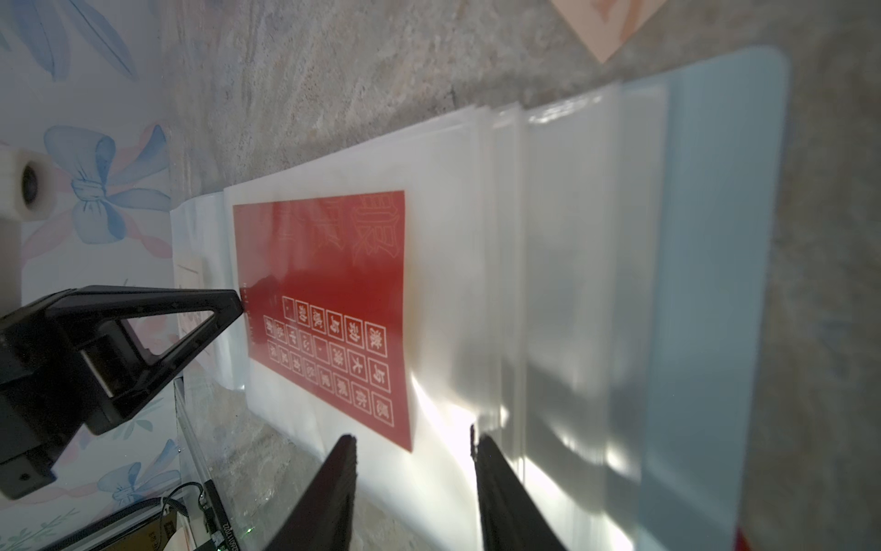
From the current fingertip position, the red MONEY card at (319, 251) is reached by moving 5.1 centimetres left, 3.0 centimetres up and 7.8 centimetres forward.
